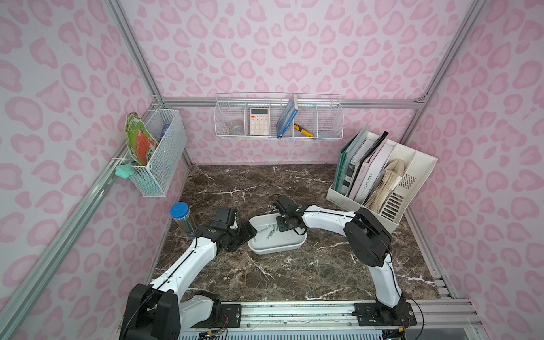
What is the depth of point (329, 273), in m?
0.845
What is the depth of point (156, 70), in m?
0.873
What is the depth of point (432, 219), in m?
0.962
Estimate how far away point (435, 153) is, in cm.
94.3
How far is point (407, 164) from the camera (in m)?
0.925
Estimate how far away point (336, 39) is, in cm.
80.5
